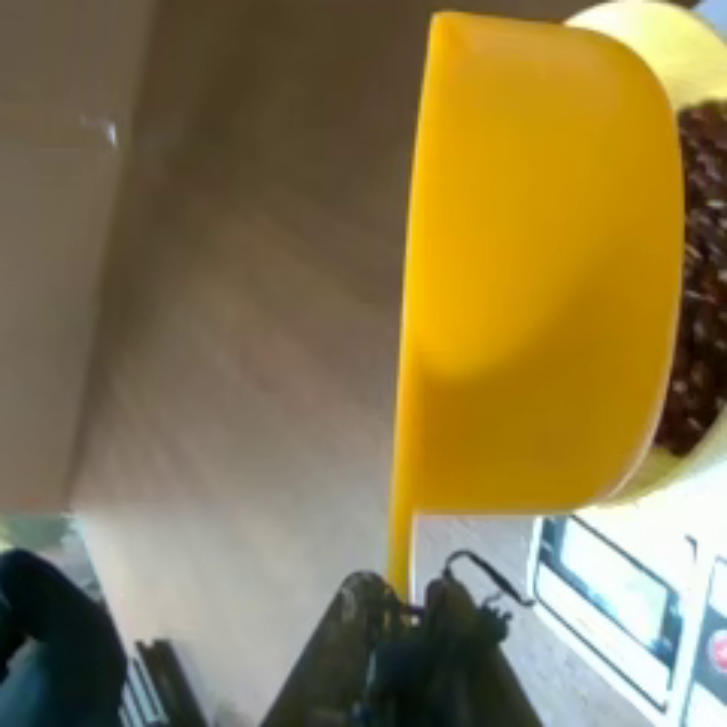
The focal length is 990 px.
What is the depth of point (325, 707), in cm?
6.6
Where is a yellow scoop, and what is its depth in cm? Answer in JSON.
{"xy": [540, 249], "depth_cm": 10.1}
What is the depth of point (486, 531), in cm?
39.2
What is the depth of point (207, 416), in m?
0.687
